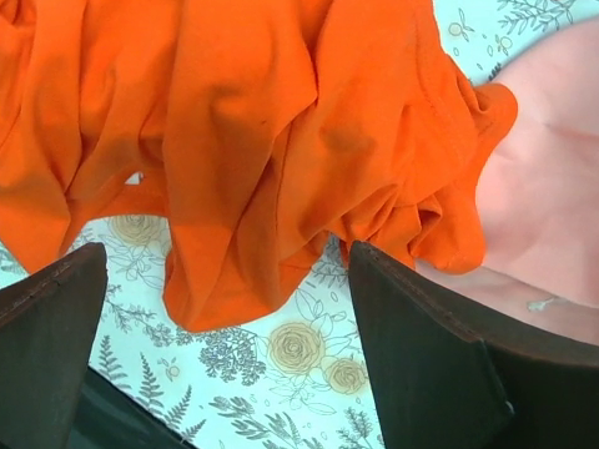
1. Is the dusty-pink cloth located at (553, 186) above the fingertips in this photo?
yes
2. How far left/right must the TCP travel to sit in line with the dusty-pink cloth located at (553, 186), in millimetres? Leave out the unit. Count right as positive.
206
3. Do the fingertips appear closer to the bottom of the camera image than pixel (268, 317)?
no
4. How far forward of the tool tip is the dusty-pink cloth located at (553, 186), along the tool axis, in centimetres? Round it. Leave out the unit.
12
